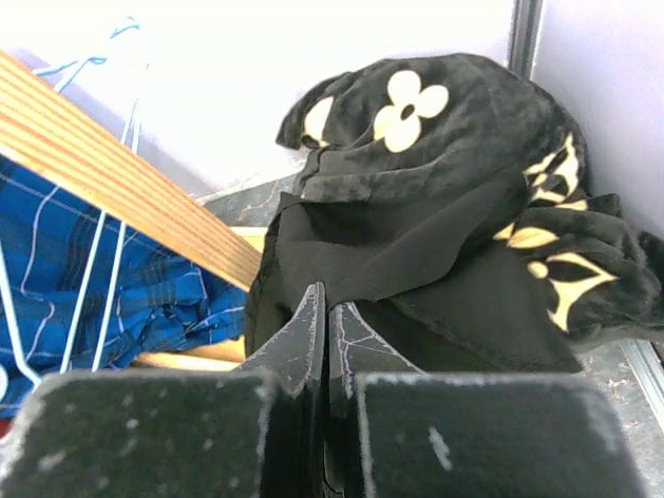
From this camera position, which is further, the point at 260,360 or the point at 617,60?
the point at 617,60

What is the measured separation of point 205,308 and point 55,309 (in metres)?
0.215

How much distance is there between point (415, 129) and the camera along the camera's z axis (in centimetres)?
51.6

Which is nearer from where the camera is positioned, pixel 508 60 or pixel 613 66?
pixel 613 66

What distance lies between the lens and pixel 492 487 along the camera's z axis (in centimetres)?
2.9

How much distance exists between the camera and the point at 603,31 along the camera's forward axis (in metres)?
0.468

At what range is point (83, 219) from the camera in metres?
0.551

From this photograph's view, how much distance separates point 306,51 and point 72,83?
324 mm

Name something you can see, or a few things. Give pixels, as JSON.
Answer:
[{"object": "shirt", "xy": [429, 276]}]

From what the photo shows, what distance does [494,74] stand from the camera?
520 millimetres

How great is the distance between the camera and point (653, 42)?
0.398 m

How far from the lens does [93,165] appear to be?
0.893 feet

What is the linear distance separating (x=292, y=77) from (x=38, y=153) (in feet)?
1.464

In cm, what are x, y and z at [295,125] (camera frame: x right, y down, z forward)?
(-5.7, -19.3, 64.1)

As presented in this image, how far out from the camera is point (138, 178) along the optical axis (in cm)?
30.9

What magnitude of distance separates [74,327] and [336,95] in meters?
0.463

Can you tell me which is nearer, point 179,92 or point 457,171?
point 457,171

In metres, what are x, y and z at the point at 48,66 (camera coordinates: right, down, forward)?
(-0.369, -0.237, 0.532)
